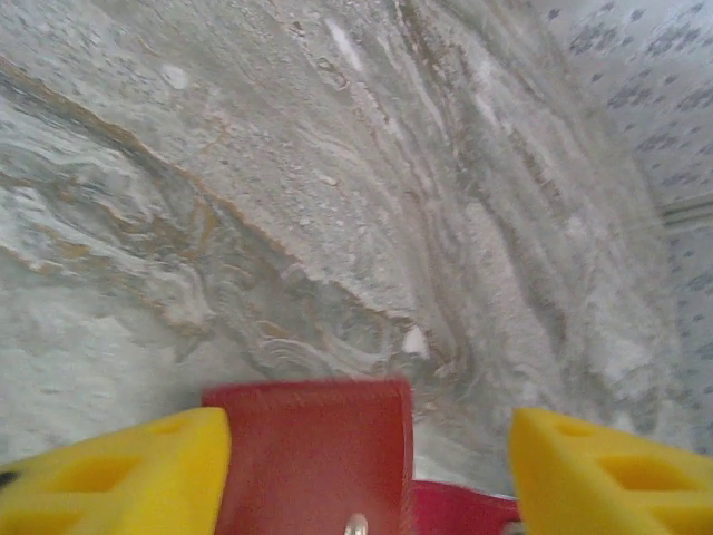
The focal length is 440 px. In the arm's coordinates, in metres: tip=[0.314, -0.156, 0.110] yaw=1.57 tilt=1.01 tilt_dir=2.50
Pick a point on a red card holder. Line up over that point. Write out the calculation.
Red card holder: at (323, 454)
Spot straight below the gripper: (188, 419)
Gap right in the picture: about 0.043 m
Gap up in the picture: about -0.013 m
Picture right, in the arm's axes = (cos(yaw), sin(yaw)) = (cos(1.57), sin(1.57)) = (0.001, 1.000)
Picture up, in the arm's axes = (-sin(yaw), cos(yaw)) = (-1.000, 0.001)
Move = gap right * picture right + gap up * picture up = 0.043 * (0.001, 1.000) + (-0.013) * (-1.000, 0.001) = (0.013, 0.043) m
Target = tip + move = (0.314, -0.156) + (0.013, 0.043) = (0.327, -0.113) m
Length of the move = sqrt(0.013^2 + 0.043^2) = 0.045 m
Lined up already (within 0.02 m)? 0.045 >= 0.02, so no
